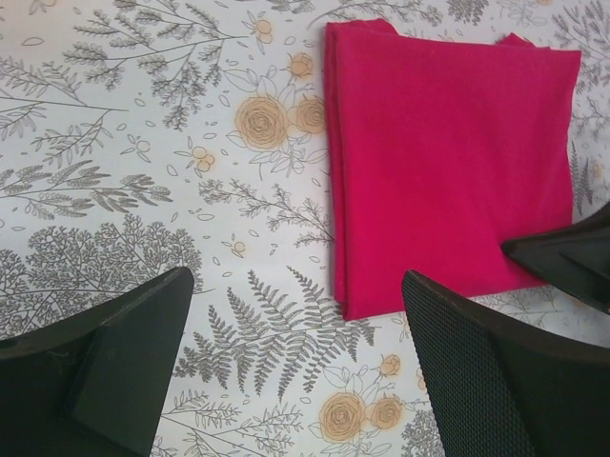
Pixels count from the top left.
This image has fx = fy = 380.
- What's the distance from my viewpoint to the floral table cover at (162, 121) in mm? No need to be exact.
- about 253 millimetres
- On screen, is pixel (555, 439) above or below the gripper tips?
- below
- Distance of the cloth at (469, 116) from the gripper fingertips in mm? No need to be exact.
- about 240 millimetres
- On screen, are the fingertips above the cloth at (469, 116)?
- no
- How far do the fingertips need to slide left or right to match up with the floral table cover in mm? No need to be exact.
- 91 millimetres to the left
